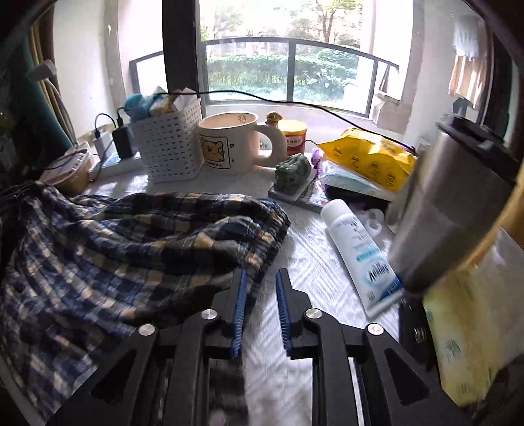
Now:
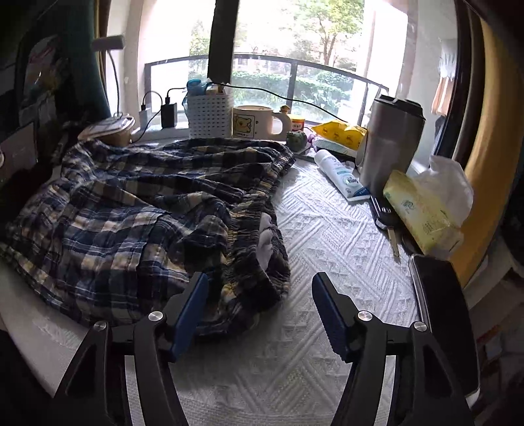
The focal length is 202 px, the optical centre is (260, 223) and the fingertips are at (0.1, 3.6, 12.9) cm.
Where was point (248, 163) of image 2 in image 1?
[201, 269]
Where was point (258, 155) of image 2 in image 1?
[216, 253]
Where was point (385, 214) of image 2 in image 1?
[419, 341]
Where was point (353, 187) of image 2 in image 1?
[379, 286]
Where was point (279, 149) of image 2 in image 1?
[260, 217]
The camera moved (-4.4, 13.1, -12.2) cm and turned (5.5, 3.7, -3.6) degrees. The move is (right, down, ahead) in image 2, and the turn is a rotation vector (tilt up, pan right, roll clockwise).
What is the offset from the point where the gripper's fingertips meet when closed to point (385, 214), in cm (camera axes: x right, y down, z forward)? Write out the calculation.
In image 1: (419, 341)
Lens distortion: too large to triangulate
Depth by eye ~ 22.5 cm
Right of the camera ~ 16.3 cm
Down from the camera ~ -1.2 cm
Offset = (right, down, depth) - fingertips = (16.3, -1.2, 22.5) - (0.1, 3.6, 12.9) = (16.2, -4.8, 9.6) cm
Between the fingers? no
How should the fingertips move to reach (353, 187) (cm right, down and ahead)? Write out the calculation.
In image 1: (379, 286)
Lens distortion: too large to triangulate
Depth by eye ~ 27.5 cm
Right of the camera ~ 13.9 cm
Down from the camera ~ -5.4 cm
Offset = (right, down, depth) - fingertips = (13.9, -5.4, 27.5) - (0.1, 3.6, 12.9) = (13.8, -9.0, 14.6) cm
Between the fingers? no
